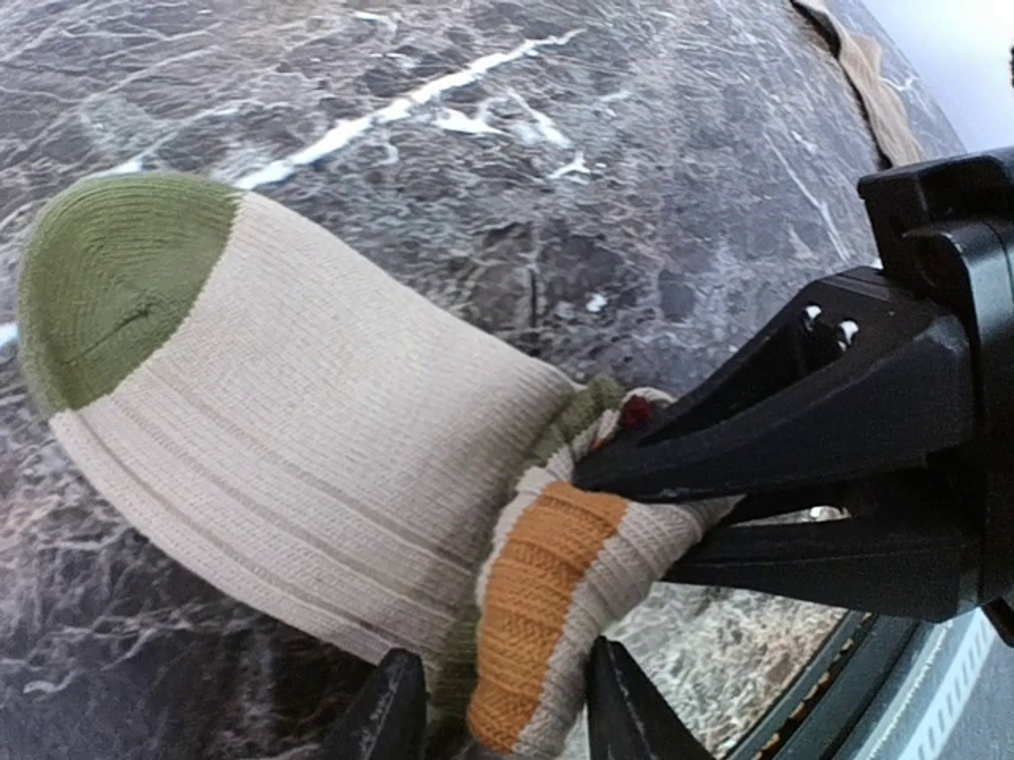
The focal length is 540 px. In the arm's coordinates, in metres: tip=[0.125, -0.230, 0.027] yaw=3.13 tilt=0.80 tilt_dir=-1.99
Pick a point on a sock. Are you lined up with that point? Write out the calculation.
Sock: at (304, 431)
Going straight down, the gripper lands at: (506, 670)
Offset right in the image ≈ -0.038 m
Offset up in the image ≈ 0.048 m
Image right, in the arm's axes = (cos(yaw), sin(yaw)) = (cos(3.13), sin(3.13)) = (-1.000, 0.012)
Image up, in the arm's axes = (-sin(yaw), cos(yaw)) = (-0.012, -1.000)
Move = offset right * image right + offset up * image up = -0.038 * (-1.000, 0.012) + 0.048 * (-0.012, -1.000) = (0.037, -0.048) m
Goal = tip + move = (0.125, -0.230) + (0.037, -0.048) = (0.162, -0.278) m
Length of the move = sqrt(0.037^2 + (-0.048)^2) = 0.061 m
Lined up (within 0.02 m)? 0.061 >= 0.02, so no
